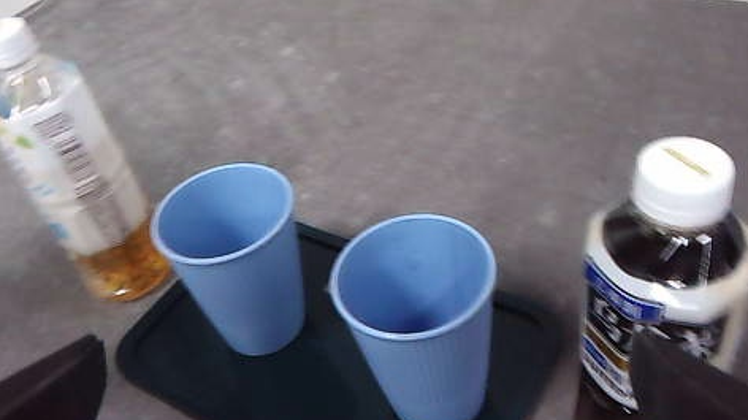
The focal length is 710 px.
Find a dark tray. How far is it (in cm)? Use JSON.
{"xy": [306, 408], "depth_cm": 43.1}
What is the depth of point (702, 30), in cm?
65.0
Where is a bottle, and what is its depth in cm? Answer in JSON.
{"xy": [45, 122], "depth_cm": 41.4}
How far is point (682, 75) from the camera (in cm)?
61.0
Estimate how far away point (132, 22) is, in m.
0.863
